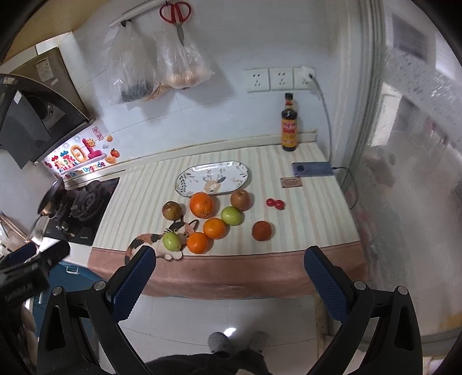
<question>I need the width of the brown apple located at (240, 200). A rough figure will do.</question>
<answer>The brown apple located at (240, 200) is approximately 65 mm in width.</answer>
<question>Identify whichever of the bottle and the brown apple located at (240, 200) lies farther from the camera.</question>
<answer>Of the bottle and the brown apple located at (240, 200), the more distant from the viewpoint is the bottle.</answer>
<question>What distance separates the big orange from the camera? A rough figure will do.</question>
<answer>Measured from the camera, the big orange is 534 mm away.</answer>
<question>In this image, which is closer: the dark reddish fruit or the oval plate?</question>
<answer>In the comparison between the dark reddish fruit and the oval plate, the closer to the camera is the dark reddish fruit.</answer>
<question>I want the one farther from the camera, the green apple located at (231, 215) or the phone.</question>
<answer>Comparing how far the green apple located at (231, 215) and the phone are from the camera, the farther is the phone.</answer>
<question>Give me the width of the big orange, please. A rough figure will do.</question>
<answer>From the image, the width of the big orange is estimated at 75 mm.</answer>
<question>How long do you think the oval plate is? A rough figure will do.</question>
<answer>The estimate for the length of the oval plate is 284 mm.</answer>
